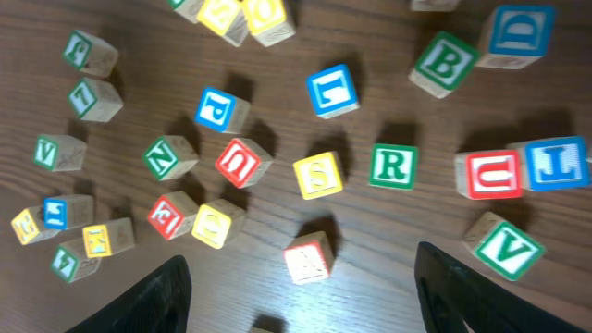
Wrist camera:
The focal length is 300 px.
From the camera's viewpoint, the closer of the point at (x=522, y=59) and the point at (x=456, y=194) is the point at (x=522, y=59).
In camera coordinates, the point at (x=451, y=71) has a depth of 19cm.
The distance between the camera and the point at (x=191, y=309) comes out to 30cm.
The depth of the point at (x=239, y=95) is 27cm.
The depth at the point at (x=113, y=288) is 32cm.
